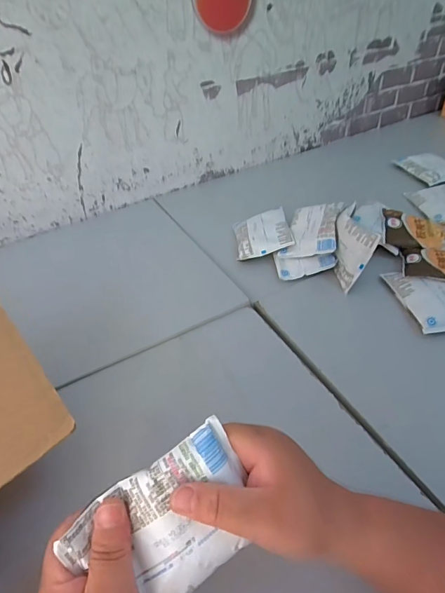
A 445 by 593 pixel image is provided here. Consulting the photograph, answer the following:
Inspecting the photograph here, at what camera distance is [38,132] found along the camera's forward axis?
67.6cm

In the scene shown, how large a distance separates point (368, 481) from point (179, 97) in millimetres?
721

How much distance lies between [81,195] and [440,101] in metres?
1.02

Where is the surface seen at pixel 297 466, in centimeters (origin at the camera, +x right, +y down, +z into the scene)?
(5.2, 11.8, 27.0)

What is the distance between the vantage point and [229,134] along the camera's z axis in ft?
2.83

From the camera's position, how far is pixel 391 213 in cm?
67.6

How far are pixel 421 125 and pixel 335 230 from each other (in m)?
0.74

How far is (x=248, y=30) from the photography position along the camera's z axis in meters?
0.76

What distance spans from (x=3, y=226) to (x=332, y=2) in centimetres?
80.1

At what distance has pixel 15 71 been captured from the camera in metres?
0.62

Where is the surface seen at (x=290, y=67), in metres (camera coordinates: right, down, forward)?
(0.146, -0.495, 0.843)

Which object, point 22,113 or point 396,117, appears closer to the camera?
point 22,113

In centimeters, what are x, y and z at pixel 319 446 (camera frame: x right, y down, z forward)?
(10.6, 16.4, 42.6)

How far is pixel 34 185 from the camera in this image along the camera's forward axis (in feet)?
2.37

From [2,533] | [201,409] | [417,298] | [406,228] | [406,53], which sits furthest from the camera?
[406,53]

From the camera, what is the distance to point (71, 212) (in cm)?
78.8

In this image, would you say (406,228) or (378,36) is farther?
(378,36)

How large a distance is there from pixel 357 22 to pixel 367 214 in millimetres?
512

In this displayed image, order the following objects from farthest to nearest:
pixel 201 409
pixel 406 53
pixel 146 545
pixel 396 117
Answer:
pixel 396 117 → pixel 406 53 → pixel 201 409 → pixel 146 545

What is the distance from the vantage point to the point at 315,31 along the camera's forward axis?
2.710 ft

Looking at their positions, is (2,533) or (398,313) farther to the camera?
(398,313)

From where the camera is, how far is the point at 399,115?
3.551ft

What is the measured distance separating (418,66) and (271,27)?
0.48 meters
